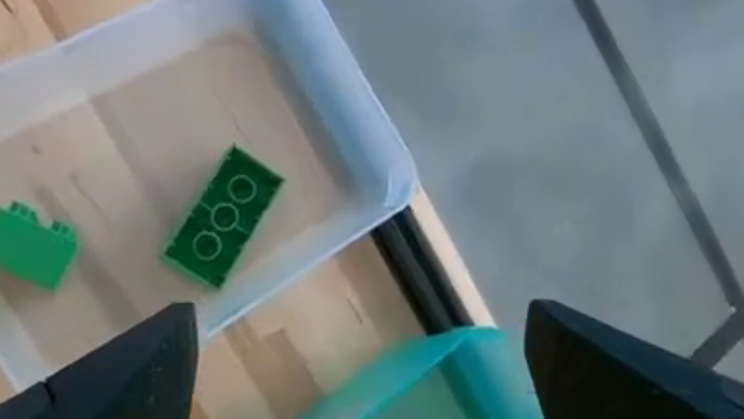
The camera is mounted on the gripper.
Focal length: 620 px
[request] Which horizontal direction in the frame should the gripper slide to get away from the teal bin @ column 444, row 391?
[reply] left
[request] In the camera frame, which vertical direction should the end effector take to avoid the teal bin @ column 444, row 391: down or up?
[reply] up
